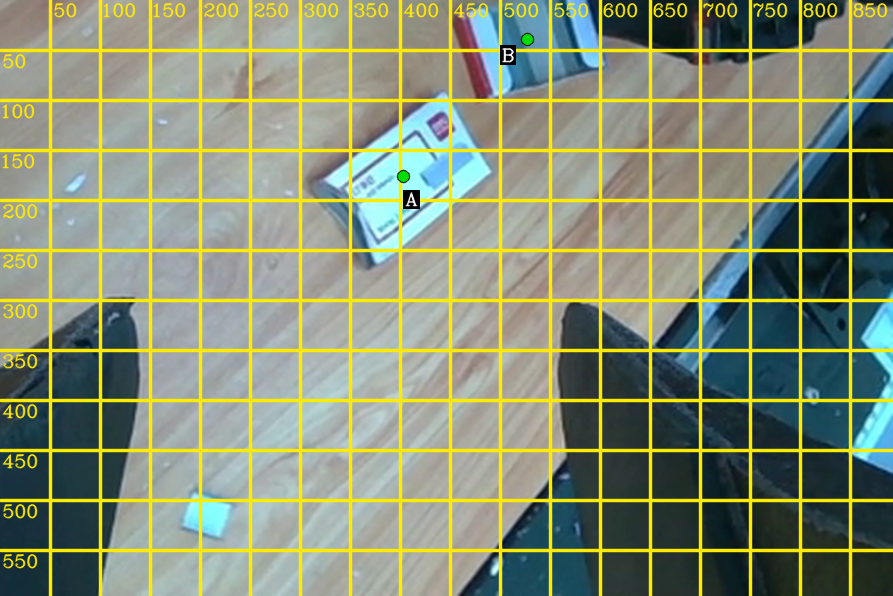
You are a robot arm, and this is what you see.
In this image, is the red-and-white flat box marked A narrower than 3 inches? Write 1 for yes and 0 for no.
1
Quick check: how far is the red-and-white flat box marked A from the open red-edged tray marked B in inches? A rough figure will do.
4
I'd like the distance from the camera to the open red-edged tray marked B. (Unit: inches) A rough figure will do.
16
